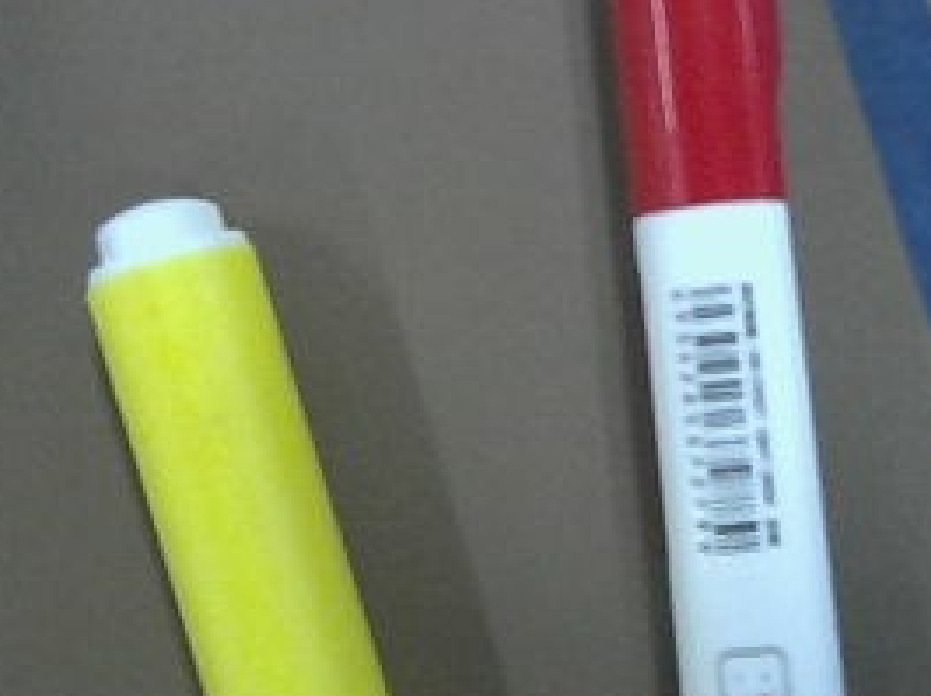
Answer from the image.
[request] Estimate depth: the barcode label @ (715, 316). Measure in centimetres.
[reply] Approximately 15.0 cm.
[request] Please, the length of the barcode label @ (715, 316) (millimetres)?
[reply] Approximately 24 mm.
